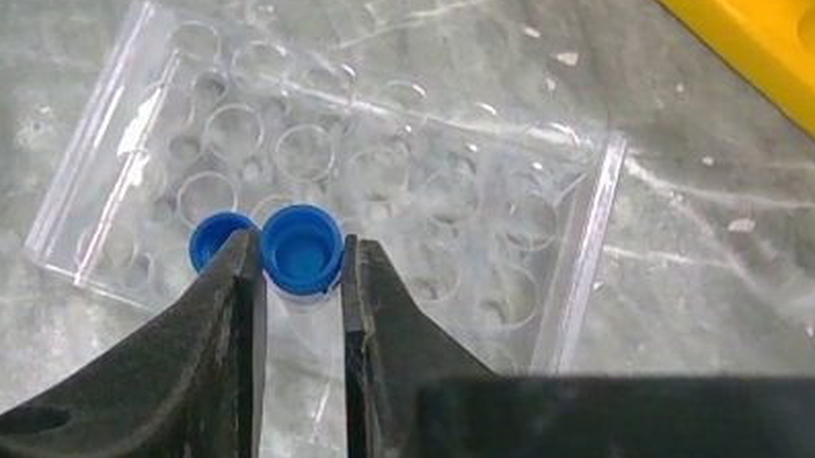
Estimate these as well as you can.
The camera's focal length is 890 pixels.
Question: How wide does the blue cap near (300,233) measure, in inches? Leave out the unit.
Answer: 0.5

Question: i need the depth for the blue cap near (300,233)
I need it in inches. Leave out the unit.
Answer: 5.3

